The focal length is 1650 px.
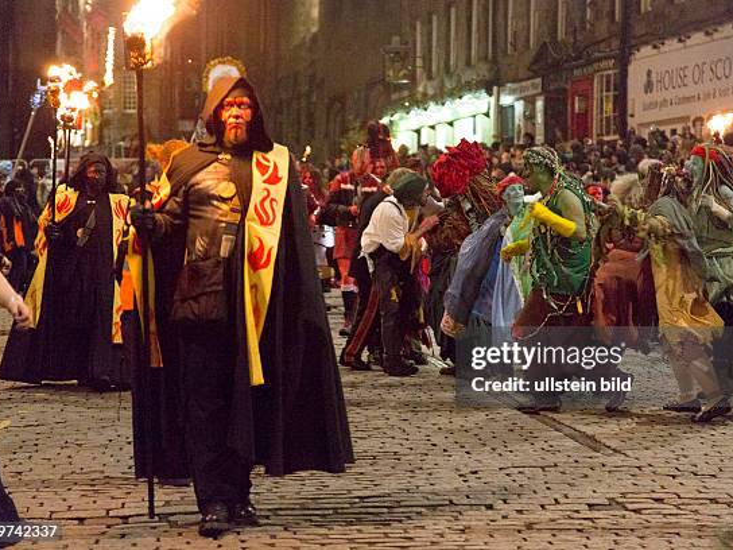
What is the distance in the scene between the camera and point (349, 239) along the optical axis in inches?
716

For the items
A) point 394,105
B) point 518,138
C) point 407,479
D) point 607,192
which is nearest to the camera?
point 407,479

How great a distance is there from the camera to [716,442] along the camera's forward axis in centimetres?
978

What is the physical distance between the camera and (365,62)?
199 ft

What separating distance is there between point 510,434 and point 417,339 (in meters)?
4.16

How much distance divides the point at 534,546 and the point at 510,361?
18.5 ft

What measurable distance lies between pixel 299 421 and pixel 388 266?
6359 mm

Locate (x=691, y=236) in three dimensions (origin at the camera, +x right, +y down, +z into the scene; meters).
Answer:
(2.12, -0.25, 10.74)

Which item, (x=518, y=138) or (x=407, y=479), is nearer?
(x=407, y=479)

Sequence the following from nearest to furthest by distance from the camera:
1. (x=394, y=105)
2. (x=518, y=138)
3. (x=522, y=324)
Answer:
(x=522, y=324) → (x=518, y=138) → (x=394, y=105)

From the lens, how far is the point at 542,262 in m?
11.1

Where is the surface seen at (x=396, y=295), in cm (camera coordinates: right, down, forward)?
(25, 17, 1363)

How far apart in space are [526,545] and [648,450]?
2.76 metres

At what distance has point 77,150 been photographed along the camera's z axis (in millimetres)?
70864

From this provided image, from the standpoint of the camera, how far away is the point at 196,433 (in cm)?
707

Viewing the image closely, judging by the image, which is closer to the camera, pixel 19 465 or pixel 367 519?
pixel 367 519

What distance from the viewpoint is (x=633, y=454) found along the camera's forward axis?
9.32m

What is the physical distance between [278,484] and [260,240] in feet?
5.71

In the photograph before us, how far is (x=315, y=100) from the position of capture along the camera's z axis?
6990 cm

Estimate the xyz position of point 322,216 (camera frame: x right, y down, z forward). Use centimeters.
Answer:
(-45, -60, 1682)

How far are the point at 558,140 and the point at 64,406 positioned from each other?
728 inches

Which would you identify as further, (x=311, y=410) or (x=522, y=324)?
(x=522, y=324)

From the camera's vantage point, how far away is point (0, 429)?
1040 cm
